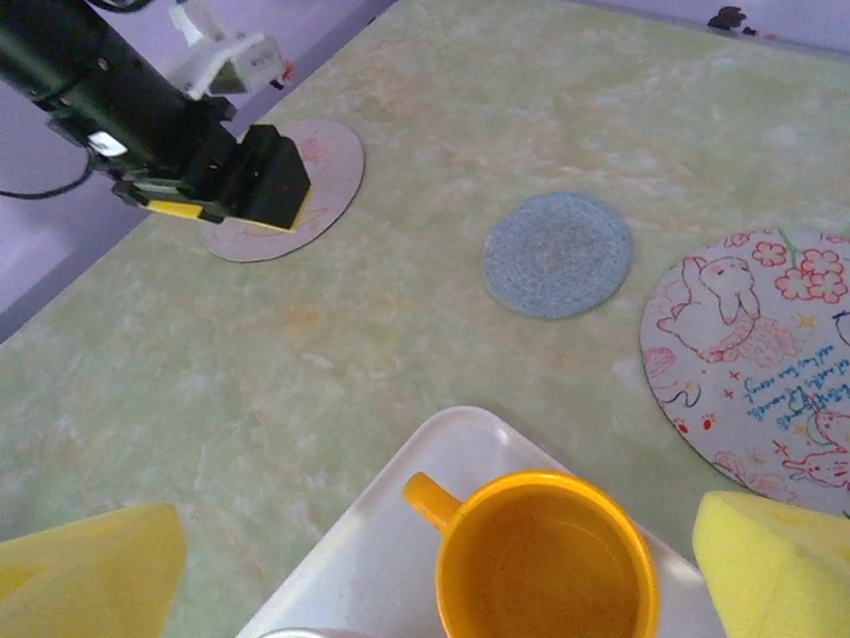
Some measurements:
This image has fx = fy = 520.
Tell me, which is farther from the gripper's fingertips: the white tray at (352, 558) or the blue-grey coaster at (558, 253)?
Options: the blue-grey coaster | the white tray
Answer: the blue-grey coaster
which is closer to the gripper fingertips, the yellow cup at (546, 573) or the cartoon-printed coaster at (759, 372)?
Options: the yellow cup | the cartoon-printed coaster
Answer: the yellow cup
